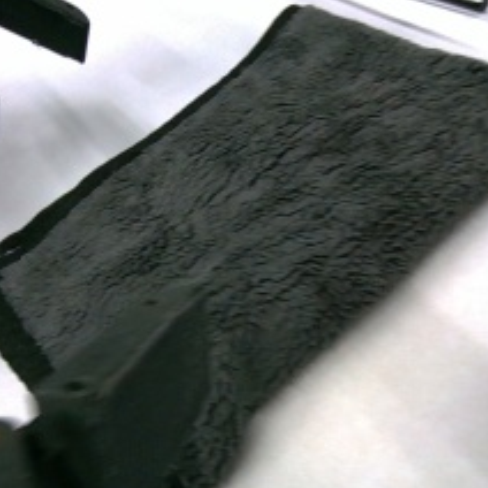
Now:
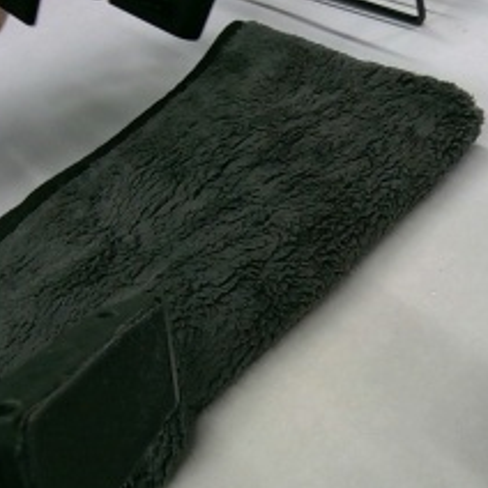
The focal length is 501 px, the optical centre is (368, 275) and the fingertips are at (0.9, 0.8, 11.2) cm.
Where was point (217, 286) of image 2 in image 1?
[277, 282]
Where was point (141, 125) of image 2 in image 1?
[194, 111]
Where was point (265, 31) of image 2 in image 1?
[323, 15]
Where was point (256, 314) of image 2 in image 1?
[317, 312]
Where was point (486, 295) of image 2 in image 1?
out of view
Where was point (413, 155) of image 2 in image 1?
[484, 149]
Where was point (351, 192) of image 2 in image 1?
[417, 186]
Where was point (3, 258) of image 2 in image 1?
[56, 244]
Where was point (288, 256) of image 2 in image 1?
[352, 252]
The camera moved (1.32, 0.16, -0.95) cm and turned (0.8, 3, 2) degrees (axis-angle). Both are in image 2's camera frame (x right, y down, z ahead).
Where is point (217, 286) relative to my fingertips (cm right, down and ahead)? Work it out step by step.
Same point in image 1: (277, 282)
Lens distortion: small
Corrected for the turn = (277, 282) rotated by (-0.8, -3, -2) degrees = (250, 293)
Shift in x = 250 - 217 = 33 px
Pixels from centre = 250 - 368 = -118 px
Depth = (focal length * move right - pixels from centre * move ahead) / shift = (501 * 1.32 - (-118) * (-0.95)) / 33 = (661.32 - 112.1) / 33 = 549.22 / 33 = 16.6 cm
Right of the camera = (x - centre x) * depth / focal length = (217 - 368) * 16.6 / 501 = -5.0 cm
Down from the camera = (y - centre y) * depth / focal length = (286 - 275) * 16.6 / 501 = 0.4 cm
From the fingertips = (right, down, depth) - fingertips = (-5.0, 0.4, 16.6) - (0.9, 0.8, 11.2) = (-5.9, -0.4, 5.4) cm
Would closing now pinch that exact spot? no
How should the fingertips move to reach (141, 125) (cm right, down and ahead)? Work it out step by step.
Same point in image 1: (194, 111)
Lens distortion: small, but the shift is too small to rely on once the turn is undone
Estimated depth ~ 23.7 cm
Right of the camera = (x - centre x) * depth / focal length = (141 - 368) * 23.7 / 501 = -10.7 cm
Down from the camera = (y - centre y) * depth / focal length = (125 - 275) * 23.7 / 501 = -7.1 cm
From the fingertips = (right, down, depth) - fingertips = (-10.7, -7.1, 23.7) - (0.9, 0.8, 11.2) = (-11.6, -7.9, 12.5) cm
Would closing now pinch that exact spot? no
